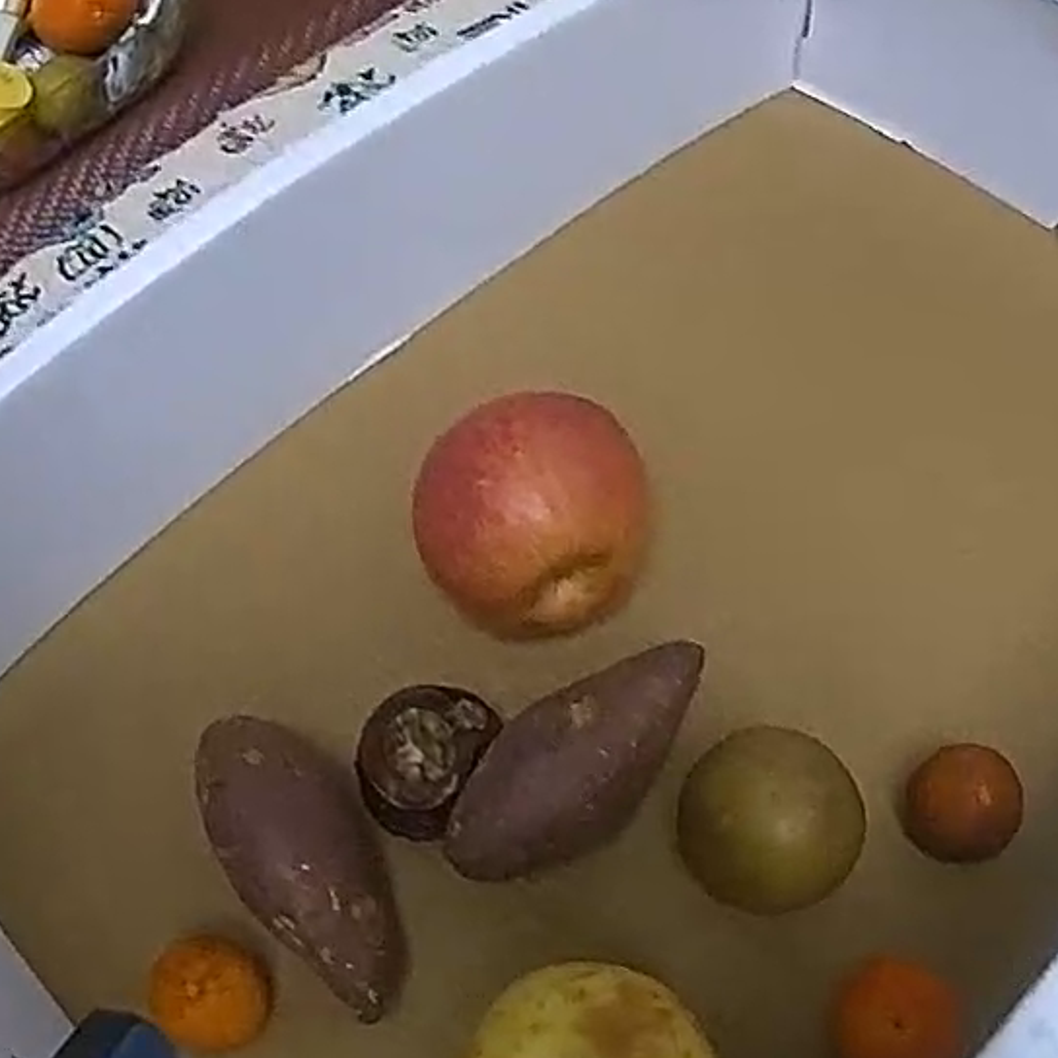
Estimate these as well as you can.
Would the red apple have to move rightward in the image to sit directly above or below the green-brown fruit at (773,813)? Yes.
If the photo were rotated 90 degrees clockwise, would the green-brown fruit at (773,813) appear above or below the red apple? Below.
